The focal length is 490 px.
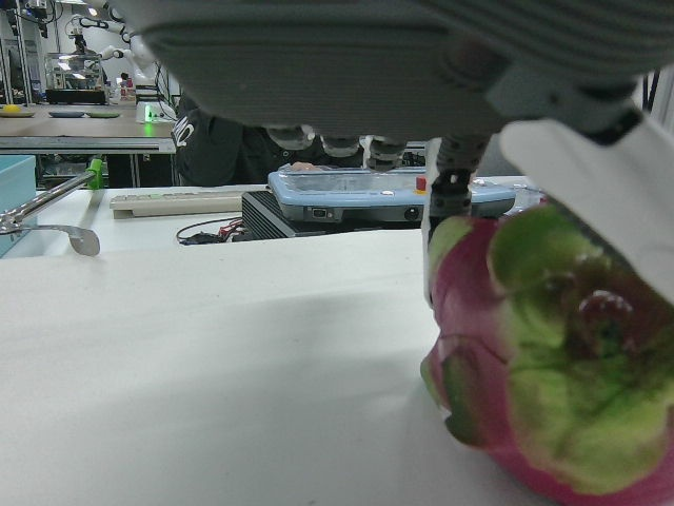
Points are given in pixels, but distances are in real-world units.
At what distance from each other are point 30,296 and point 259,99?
0.29 metres

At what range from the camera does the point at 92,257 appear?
1.270 ft

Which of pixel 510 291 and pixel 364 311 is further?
pixel 364 311

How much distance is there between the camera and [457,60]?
0.08 meters

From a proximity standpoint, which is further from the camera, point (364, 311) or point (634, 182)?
point (364, 311)

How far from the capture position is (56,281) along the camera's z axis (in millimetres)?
339

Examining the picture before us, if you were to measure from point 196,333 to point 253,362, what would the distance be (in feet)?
0.15

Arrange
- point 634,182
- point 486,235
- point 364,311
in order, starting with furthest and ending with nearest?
1. point 364,311
2. point 486,235
3. point 634,182

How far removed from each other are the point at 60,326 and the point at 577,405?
0.885ft

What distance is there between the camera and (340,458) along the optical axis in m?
0.19

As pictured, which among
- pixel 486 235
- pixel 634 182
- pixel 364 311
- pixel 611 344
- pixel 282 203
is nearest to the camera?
pixel 634 182

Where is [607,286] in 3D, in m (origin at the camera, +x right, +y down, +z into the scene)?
(0.069, 0.009, 0.125)

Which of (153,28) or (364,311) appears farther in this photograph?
(364,311)

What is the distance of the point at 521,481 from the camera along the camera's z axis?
0.16 m

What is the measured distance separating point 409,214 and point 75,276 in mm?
356

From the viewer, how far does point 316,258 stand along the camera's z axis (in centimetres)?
40.4

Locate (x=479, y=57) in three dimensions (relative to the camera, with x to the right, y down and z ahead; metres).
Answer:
(0.023, -0.031, 0.079)

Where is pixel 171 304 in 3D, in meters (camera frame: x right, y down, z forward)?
(-0.108, 0.034, 0.313)

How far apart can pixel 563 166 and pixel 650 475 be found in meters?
0.09

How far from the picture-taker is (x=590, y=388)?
0.410 ft

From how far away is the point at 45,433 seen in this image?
19.5cm

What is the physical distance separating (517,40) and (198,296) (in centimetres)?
29.1

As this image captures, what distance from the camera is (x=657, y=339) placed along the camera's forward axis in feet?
0.40
